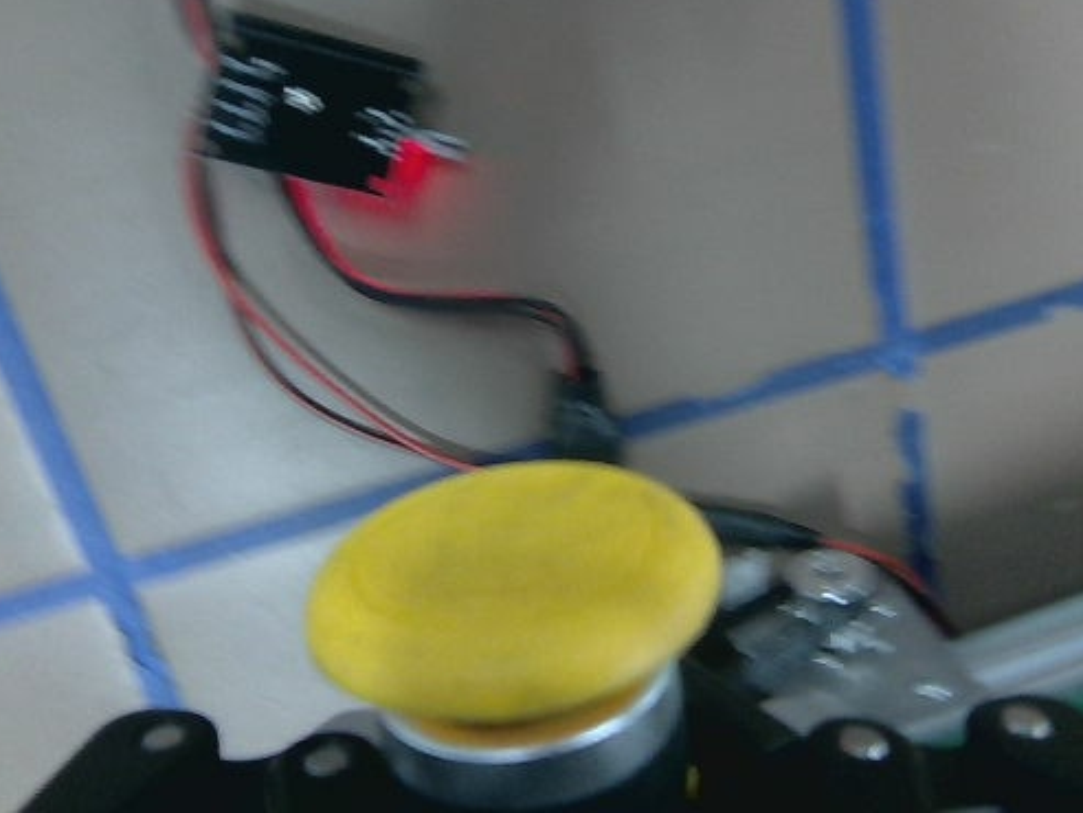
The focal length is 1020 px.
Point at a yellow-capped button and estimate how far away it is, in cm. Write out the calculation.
Pixel: (528, 592)
Edge pixels: (308, 635), (717, 553)
Span in pixels = sqrt((717 - 308)^2 + (635 - 553)^2) = 417 px
Real span ≈ 5.1 cm
Depth = focal length * real span / span in pixels = 1020 * 5.1 / 417 = 12.5 cm
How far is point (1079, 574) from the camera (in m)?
0.344
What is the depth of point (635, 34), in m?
0.268
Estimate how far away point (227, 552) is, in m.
0.298
